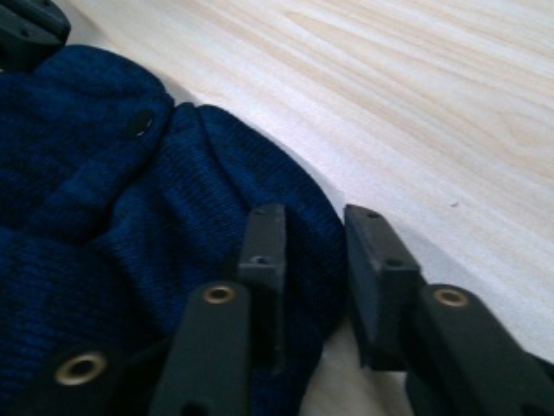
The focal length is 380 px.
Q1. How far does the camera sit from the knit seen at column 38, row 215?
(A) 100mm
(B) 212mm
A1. A

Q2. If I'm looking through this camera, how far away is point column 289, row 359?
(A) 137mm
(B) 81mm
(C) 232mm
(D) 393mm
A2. B

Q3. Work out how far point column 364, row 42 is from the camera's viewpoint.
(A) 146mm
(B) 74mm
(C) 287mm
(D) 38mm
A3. A

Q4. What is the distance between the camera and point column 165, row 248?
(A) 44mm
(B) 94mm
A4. B

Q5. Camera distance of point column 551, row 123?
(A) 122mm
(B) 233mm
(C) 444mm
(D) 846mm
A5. A

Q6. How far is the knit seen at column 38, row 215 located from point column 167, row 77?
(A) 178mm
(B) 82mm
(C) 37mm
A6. B

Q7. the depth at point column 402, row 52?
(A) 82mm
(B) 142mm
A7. B

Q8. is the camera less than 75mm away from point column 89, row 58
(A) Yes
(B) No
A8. B

